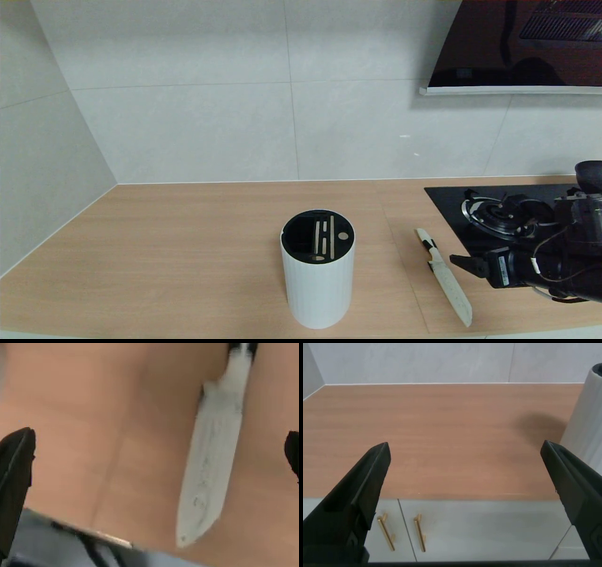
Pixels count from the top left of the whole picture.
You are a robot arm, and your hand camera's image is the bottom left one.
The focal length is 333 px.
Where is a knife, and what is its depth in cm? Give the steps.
Position in the image: (219, 459)
Endpoints: (196, 413), (241, 423)
Apparent size = √((241 - 196)² + (423 - 413)²) = 46 px
True size ≈ 4.5 cm
Distance from the camera = focal length × true size / apparent size = 333 × 4.5 / 46 = 32.6 cm
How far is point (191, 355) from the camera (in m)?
0.367
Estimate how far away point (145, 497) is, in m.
0.329
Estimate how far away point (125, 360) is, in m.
0.372
